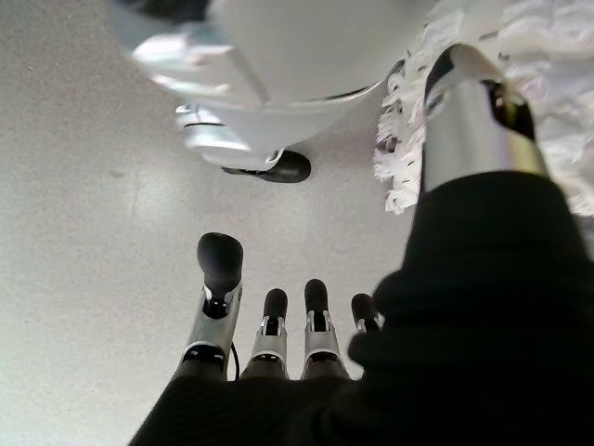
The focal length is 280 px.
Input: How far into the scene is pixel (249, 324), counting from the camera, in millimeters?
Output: Around 592 mm
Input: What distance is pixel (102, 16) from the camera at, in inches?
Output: Around 19.1 in
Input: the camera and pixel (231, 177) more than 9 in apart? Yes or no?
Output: Yes
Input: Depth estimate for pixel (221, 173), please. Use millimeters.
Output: Around 552 mm
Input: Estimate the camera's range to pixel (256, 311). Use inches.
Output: Around 23.3 in
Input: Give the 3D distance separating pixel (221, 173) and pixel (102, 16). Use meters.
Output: Around 0.324 m
